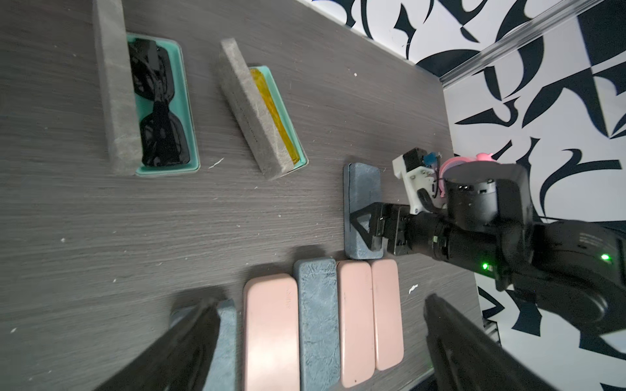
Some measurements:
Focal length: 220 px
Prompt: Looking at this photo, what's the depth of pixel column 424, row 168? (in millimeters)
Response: From where the picture was taken, pixel column 424, row 168 is about 308 mm away.

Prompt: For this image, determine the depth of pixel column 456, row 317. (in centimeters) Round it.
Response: The estimated depth of pixel column 456, row 317 from the camera is 7 cm.

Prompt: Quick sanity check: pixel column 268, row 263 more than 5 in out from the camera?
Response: yep

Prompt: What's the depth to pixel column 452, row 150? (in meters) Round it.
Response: Seen from the camera, pixel column 452, row 150 lies at a depth of 0.69 m.

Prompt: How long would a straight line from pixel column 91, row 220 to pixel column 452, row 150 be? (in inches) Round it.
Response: Pixel column 91, row 220 and pixel column 452, row 150 are 32 in apart.

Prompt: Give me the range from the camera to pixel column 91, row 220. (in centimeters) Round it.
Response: The depth of pixel column 91, row 220 is 23 cm.

